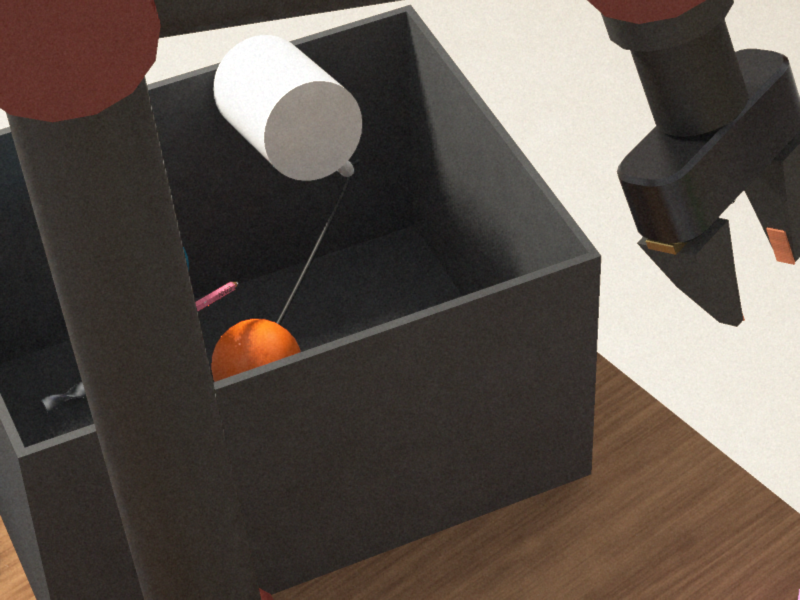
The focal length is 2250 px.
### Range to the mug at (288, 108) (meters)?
1.54

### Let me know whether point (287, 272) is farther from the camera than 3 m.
no

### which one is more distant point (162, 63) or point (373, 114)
point (162, 63)

